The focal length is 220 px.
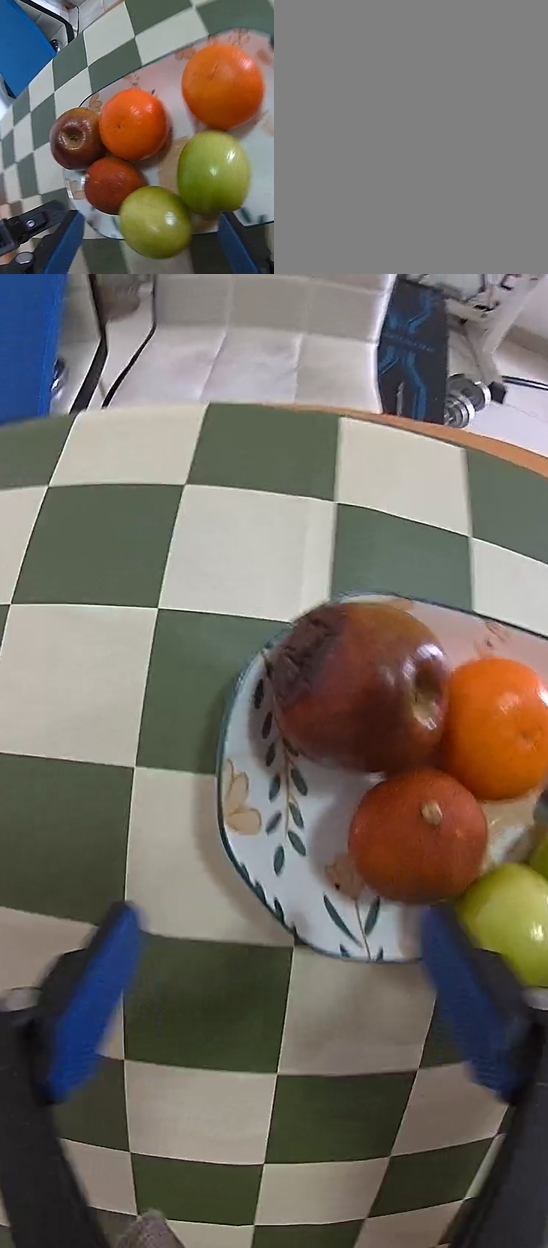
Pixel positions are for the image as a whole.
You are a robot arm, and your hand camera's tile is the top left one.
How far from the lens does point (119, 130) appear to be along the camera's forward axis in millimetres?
177

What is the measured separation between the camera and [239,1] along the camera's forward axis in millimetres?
180

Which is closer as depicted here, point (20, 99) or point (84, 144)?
point (84, 144)

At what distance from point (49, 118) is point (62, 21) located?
0.805 meters

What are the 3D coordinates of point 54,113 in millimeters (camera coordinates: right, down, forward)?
(-132, -38, 328)

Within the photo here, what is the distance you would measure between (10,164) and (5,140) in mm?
64

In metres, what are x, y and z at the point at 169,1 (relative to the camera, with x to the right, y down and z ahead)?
(0.037, -0.169, 0.228)

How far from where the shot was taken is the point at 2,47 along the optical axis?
77.3 centimetres

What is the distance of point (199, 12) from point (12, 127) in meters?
0.418

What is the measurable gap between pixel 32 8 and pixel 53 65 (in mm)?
701

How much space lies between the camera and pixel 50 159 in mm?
323

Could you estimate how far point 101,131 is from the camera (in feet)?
0.620

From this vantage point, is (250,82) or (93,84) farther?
(93,84)

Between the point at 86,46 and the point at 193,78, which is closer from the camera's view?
the point at 193,78

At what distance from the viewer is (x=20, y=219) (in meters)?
0.136

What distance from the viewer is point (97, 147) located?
0.657 feet

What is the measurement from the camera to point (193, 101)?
0.497 ft
